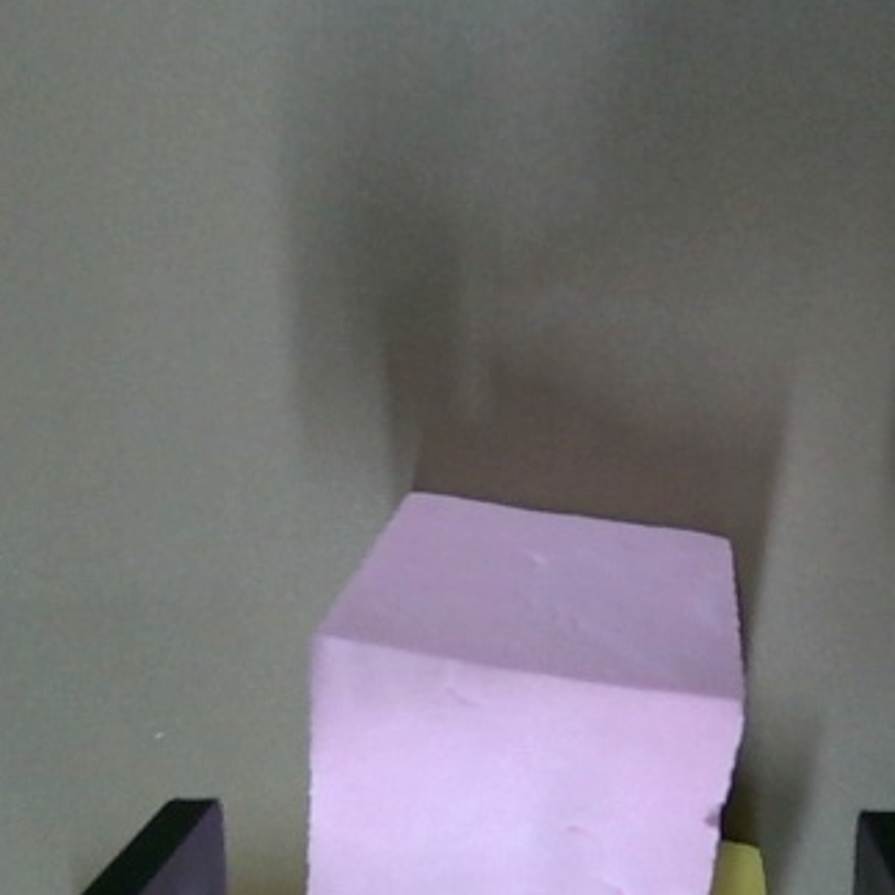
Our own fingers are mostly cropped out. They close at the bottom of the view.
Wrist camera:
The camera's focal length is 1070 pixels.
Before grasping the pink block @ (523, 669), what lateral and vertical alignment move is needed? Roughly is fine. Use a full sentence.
Lining up the fingers on the pink block @ (523, 669) means moving them 0 cm left and 3 cm up.

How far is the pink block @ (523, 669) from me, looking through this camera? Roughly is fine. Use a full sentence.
Looking through the camera, the pink block @ (523, 669) is about 15 cm away.

